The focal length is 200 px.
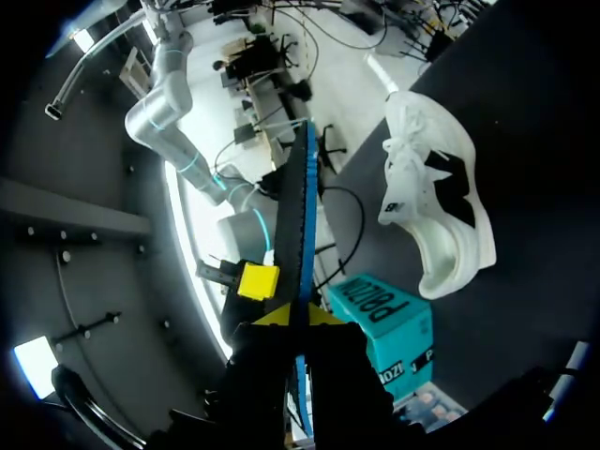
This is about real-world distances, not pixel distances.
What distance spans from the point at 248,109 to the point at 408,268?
3621 mm

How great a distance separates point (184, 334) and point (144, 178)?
285.3 cm

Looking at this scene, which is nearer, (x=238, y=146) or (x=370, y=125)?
(x=370, y=125)

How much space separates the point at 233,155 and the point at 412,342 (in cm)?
361.8

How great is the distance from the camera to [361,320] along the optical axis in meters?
0.421

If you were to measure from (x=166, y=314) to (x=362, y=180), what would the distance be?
3.443 m

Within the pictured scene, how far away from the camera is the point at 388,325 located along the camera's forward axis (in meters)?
0.358

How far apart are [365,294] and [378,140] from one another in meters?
0.424

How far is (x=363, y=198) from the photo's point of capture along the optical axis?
545mm

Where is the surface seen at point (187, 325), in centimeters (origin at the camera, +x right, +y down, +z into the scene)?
(-199.7, 169.5, 279.8)

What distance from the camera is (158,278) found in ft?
8.561

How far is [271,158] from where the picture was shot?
2.712 meters

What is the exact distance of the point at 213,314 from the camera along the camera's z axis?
2777 mm

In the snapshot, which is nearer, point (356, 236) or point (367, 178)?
point (367, 178)

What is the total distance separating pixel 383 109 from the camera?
121.3 cm

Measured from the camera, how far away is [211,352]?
2935mm

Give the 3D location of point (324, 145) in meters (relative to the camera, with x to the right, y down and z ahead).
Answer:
(0.305, -1.070, 2.347)

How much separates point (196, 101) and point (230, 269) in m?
4.644

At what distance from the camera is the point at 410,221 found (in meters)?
0.192

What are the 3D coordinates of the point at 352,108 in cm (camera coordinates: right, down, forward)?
(50.0, -116.9, 159.8)

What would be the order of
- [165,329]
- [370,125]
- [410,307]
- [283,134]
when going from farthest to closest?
[283,134] → [165,329] → [370,125] → [410,307]

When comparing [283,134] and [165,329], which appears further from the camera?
[283,134]

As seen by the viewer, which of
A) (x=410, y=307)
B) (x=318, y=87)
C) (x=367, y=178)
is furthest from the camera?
(x=318, y=87)
